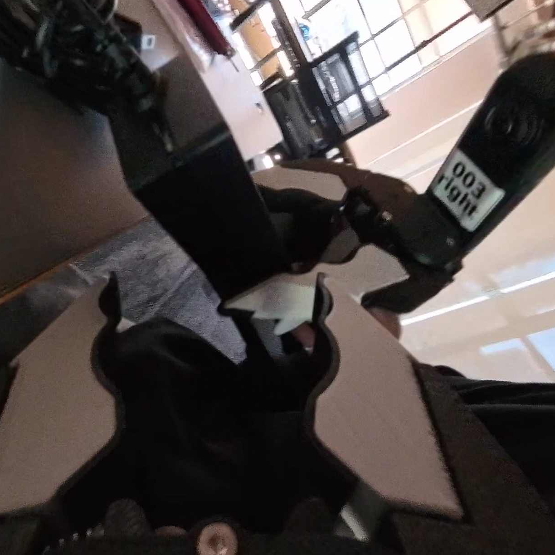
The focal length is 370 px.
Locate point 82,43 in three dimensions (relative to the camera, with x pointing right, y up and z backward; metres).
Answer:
(-0.057, 0.067, -0.105)

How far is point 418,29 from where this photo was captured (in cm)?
568.9

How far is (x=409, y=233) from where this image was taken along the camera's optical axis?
21.6 centimetres

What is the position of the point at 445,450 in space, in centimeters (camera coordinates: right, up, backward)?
(3.1, -3.4, -7.2)

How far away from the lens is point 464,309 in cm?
225.5

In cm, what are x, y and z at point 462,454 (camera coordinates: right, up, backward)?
(3.4, -3.4, -7.2)

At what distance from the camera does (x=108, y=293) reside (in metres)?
0.111

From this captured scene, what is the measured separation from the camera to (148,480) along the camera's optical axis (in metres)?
0.165

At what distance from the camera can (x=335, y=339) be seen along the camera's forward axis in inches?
3.95

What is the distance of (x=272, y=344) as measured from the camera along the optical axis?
1.110 ft

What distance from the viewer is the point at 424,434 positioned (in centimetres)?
7.5

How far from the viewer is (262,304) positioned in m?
0.153
